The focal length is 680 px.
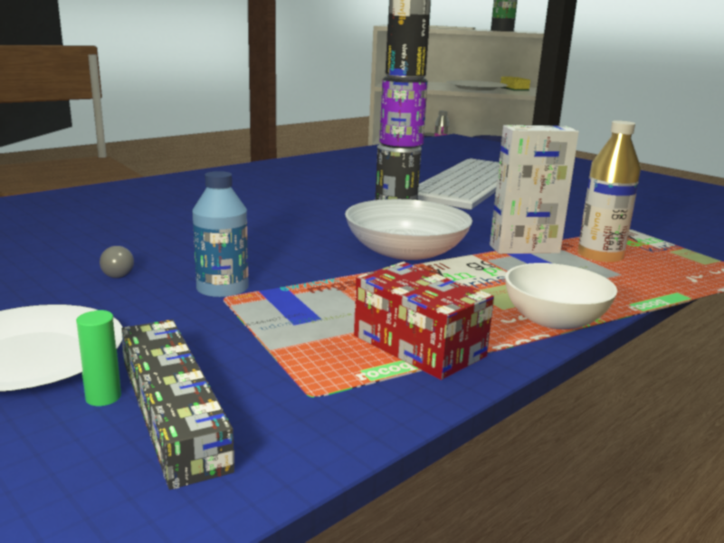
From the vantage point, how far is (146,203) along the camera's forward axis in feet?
3.765

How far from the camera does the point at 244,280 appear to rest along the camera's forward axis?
2.653ft

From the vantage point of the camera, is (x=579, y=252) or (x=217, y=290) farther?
(x=579, y=252)

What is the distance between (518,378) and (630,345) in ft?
5.838

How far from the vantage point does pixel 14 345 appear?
2.154 ft

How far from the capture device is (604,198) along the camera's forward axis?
92.9cm

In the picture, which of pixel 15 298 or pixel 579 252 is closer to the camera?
pixel 15 298

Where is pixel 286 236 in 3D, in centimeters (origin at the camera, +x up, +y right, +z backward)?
(5.2, -11.3, -101.1)

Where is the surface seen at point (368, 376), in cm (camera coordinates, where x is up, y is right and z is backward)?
(-9.8, 0.6, -63.3)

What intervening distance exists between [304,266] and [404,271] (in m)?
0.227

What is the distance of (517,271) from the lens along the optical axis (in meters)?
0.790

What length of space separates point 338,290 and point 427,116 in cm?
181.5

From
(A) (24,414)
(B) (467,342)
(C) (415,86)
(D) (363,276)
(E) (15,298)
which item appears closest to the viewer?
(A) (24,414)

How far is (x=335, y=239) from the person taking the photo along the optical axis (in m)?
1.008

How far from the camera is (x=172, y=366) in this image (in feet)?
1.839

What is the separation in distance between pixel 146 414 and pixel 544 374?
1.206ft

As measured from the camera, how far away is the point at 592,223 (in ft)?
3.118

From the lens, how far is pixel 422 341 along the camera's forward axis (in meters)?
0.637

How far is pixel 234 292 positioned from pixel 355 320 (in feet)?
0.578

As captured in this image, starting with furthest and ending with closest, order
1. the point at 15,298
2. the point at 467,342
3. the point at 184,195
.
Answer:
the point at 184,195 → the point at 15,298 → the point at 467,342

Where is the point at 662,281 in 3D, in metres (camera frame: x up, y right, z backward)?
(-0.013, 0.398, -0.895)

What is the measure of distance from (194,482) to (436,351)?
9.79 inches

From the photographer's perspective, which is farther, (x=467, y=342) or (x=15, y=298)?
(x=15, y=298)
